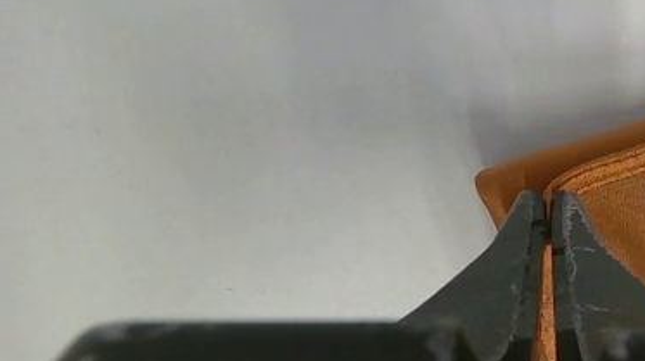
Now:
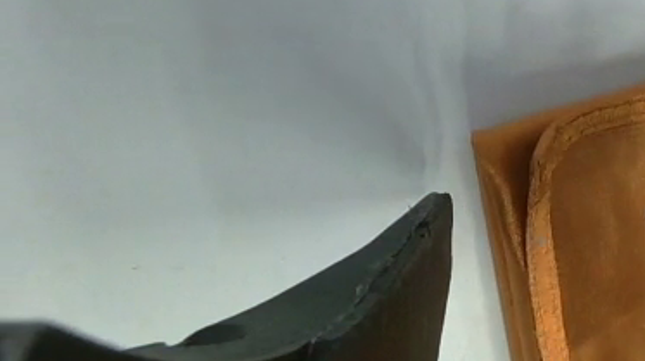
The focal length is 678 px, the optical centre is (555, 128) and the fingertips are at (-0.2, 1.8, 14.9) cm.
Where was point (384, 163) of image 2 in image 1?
[400, 196]
